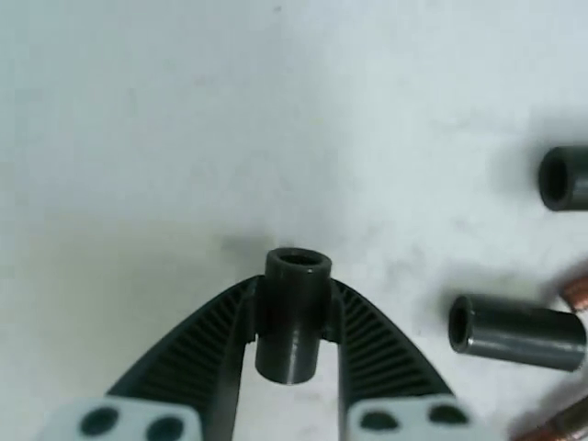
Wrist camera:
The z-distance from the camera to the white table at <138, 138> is 12.3 cm.
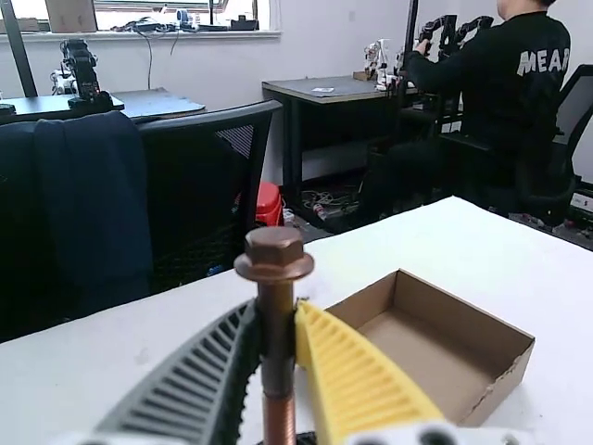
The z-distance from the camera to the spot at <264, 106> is 66.5 cm.
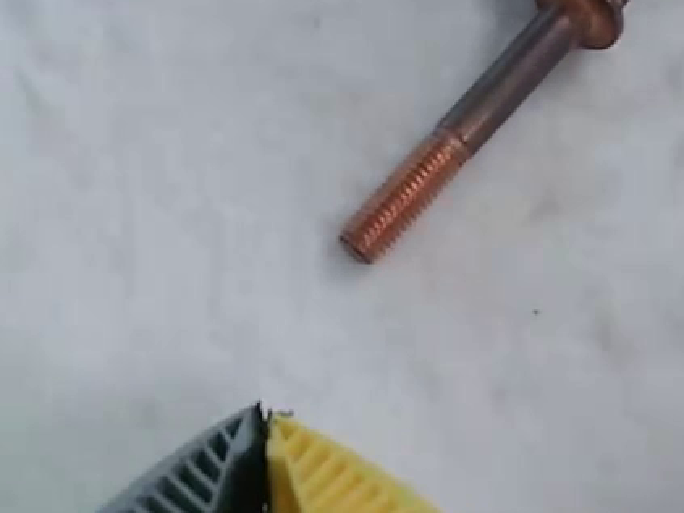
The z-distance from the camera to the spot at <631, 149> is 15.3 cm.
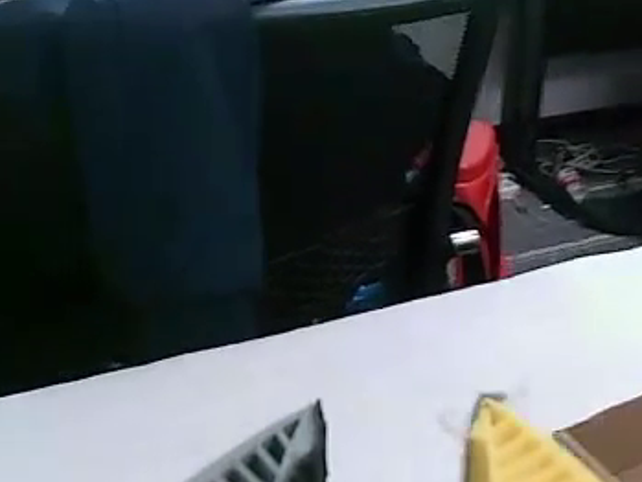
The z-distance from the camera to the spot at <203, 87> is 69.8 cm.
